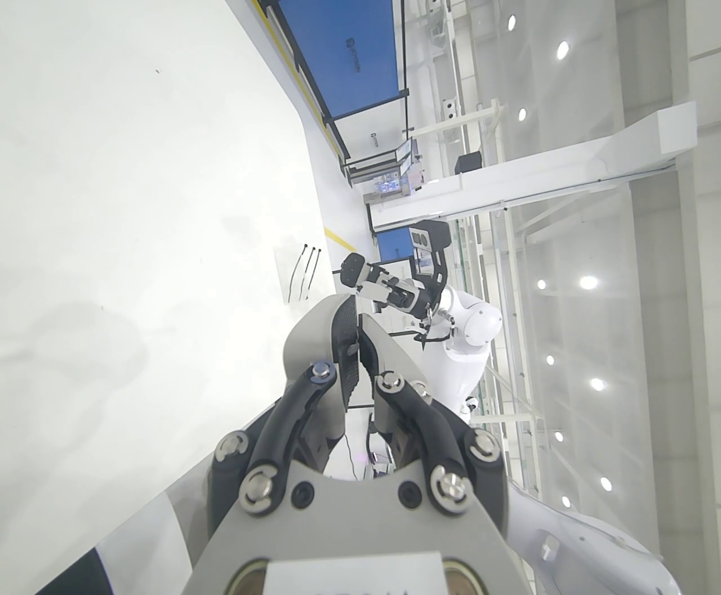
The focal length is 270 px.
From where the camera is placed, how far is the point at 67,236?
15.3 cm

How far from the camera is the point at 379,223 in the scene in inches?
181.82

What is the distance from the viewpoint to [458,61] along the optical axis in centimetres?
455.0

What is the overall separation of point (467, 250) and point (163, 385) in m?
5.722

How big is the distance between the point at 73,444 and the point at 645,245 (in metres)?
4.438

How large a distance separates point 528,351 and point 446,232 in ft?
18.355

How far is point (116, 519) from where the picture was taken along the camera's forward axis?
153mm

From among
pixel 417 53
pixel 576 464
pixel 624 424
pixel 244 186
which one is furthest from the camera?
pixel 417 53

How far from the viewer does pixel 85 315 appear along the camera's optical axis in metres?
0.157

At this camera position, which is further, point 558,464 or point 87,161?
point 558,464

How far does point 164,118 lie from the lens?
23.4 centimetres

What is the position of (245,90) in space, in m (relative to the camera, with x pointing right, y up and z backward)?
(-0.166, 0.335, -0.375)

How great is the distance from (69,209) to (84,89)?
0.304ft

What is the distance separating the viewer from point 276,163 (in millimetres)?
444

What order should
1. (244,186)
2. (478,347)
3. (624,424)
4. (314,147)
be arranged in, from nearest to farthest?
(244,186), (478,347), (314,147), (624,424)

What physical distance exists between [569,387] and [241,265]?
17.506 ft

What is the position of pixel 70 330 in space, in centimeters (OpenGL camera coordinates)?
(-17.2, -0.9, -14.8)

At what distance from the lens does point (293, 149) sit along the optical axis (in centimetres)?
52.5

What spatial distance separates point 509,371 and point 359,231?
4126mm

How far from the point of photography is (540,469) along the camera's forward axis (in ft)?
16.170

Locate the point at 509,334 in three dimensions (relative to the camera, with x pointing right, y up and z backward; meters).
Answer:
(3.055, -0.399, -5.054)

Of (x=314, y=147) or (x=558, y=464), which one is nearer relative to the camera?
(x=314, y=147)

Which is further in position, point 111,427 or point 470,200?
point 470,200
